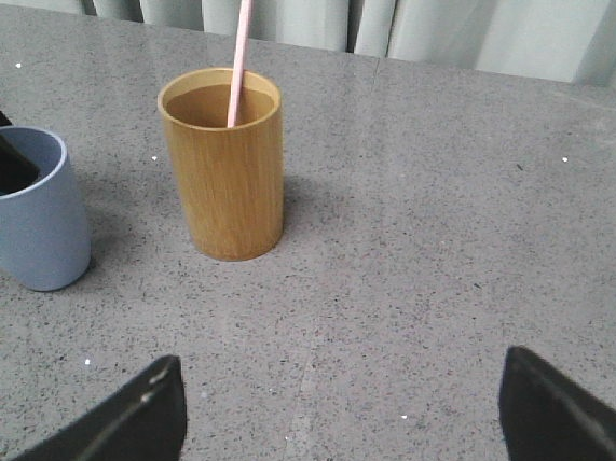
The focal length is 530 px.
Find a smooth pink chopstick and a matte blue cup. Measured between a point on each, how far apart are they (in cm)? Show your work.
Smooth pink chopstick: at (238, 86), depth: about 38.0 cm
Matte blue cup: at (44, 226), depth: about 34.9 cm
Offset in the image plane: about 15.7 cm
Depth offset = 38.0 - 34.9 = 3.1 cm
Distance = sqrt(offset in the image plane^2 + depth offset^2) = sqrt(15.7^2 + 3.1^2) = 16.0 cm
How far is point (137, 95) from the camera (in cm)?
58.7
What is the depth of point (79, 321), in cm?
38.4
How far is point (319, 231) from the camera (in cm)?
46.3
